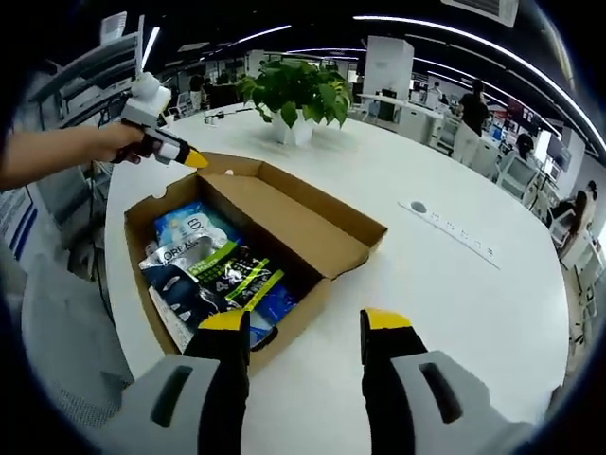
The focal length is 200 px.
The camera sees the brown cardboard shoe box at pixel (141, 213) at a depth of 25 centimetres.
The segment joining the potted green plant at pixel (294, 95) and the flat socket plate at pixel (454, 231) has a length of 54 centimetres.
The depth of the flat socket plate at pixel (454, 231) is 34 centimetres.
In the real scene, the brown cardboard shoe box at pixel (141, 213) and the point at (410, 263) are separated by 45 centimetres, point to point.
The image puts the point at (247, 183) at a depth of 35 centimetres.
